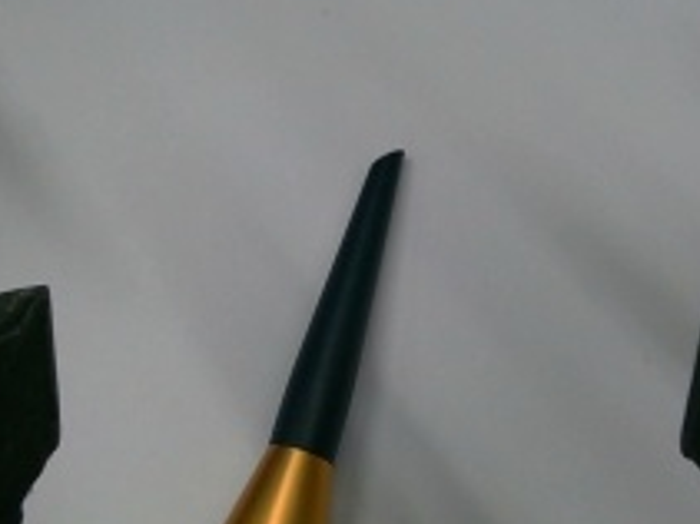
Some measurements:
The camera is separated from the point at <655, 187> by 22 cm.
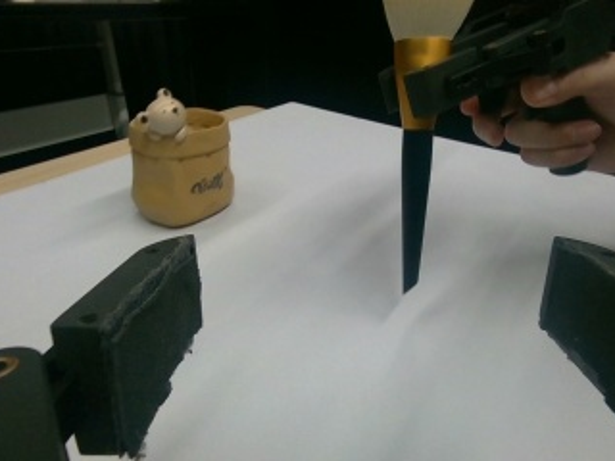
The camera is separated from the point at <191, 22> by 173 cm.
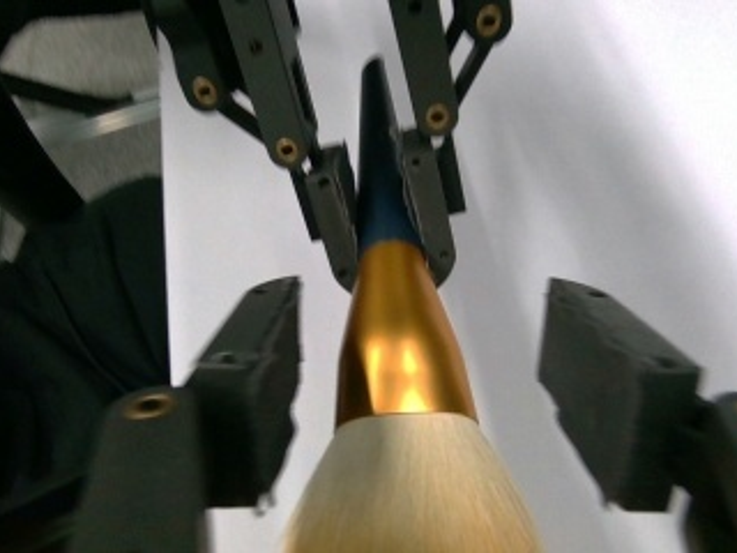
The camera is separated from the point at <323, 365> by 20 cm.
